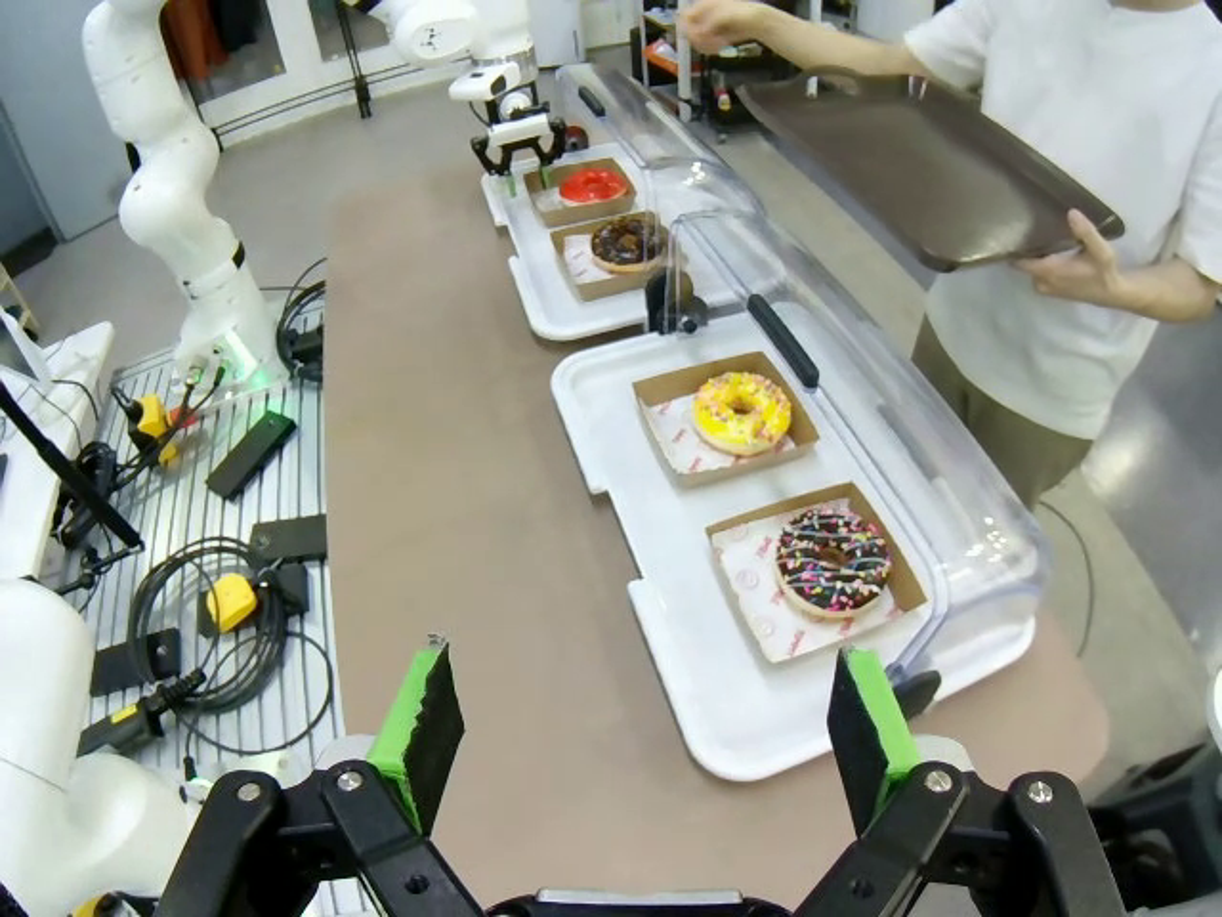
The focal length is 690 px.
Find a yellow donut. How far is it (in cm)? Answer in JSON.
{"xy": [739, 409], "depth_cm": 65.6}
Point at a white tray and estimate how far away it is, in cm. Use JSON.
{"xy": [753, 715], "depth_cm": 48.5}
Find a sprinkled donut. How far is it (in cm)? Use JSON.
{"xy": [833, 554], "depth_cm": 52.7}
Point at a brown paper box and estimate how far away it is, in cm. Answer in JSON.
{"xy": [669, 386], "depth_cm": 68.5}
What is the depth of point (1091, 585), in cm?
147.4
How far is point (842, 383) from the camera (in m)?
0.45
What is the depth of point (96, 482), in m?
0.84
